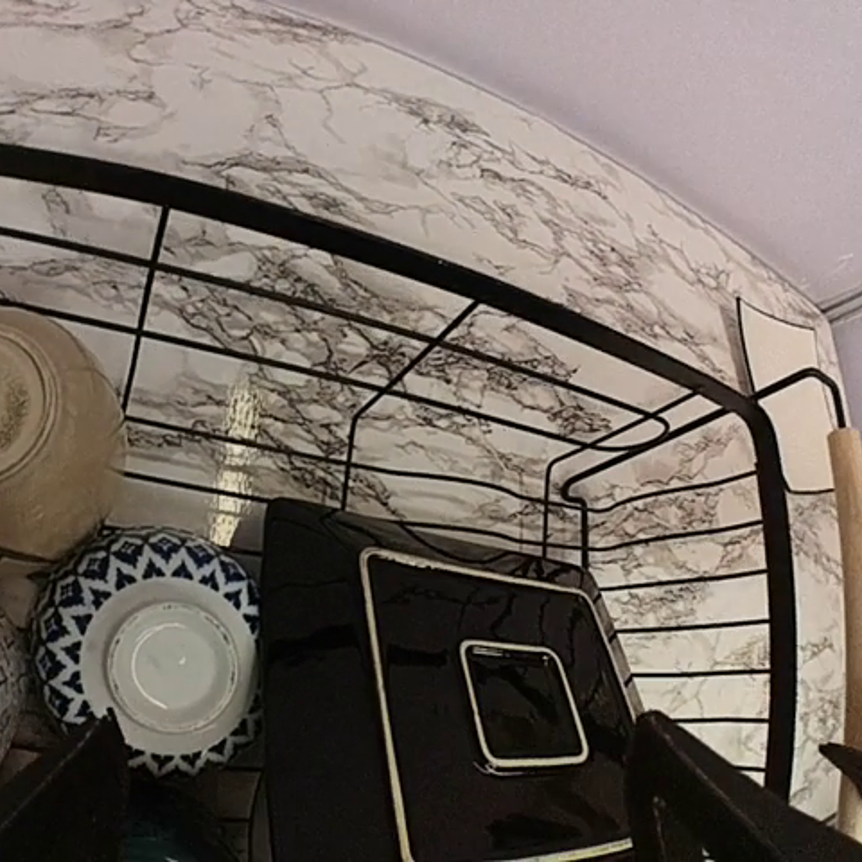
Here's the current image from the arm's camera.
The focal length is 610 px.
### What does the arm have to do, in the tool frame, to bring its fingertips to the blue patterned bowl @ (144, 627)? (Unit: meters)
You'd move 0.082m left, 0.057m down and 0.093m forward.

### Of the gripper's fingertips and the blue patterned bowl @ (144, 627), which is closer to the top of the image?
The blue patterned bowl @ (144, 627) is nearer the top of the image than the gripper's fingertips.

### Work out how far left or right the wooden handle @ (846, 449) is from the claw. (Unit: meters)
Approximately 0.235m right.

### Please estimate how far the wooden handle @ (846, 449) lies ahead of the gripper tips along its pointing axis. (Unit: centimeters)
Approx. 15.2cm.

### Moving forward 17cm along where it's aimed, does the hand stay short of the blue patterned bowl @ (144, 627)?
No

